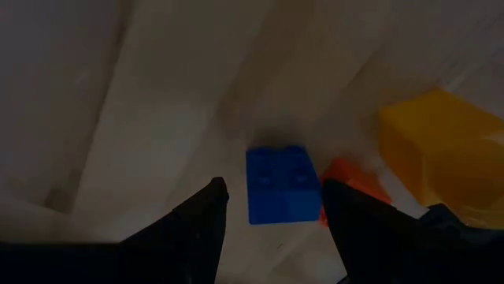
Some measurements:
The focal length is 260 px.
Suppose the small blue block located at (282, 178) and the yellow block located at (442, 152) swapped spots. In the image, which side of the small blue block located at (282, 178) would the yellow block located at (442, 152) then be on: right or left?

left

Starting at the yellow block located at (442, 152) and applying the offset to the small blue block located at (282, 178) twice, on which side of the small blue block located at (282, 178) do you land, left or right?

left

